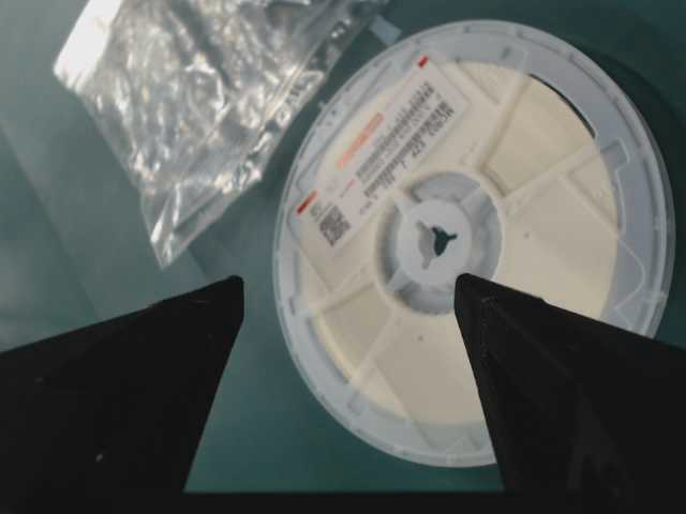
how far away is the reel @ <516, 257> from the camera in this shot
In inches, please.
10.2
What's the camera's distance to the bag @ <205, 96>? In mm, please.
388
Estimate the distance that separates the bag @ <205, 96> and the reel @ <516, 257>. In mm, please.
211
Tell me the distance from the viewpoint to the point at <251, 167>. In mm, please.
364
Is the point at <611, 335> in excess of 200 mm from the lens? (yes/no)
No.
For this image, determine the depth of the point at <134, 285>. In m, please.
0.424
